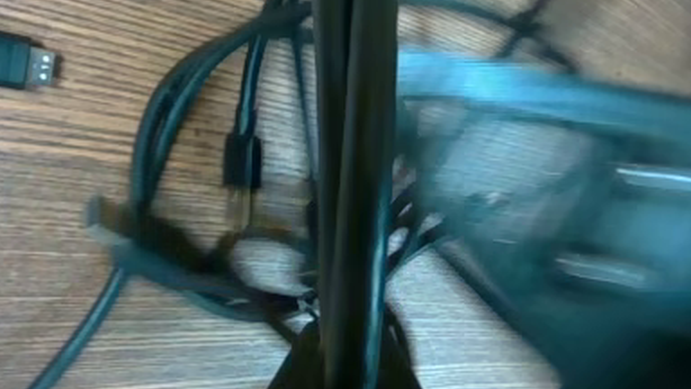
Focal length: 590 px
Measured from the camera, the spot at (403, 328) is 28.5cm away.
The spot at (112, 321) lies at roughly 20.3cm from the camera.
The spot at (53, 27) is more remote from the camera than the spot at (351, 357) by 9.8cm.
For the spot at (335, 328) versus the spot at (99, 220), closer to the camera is the spot at (335, 328).
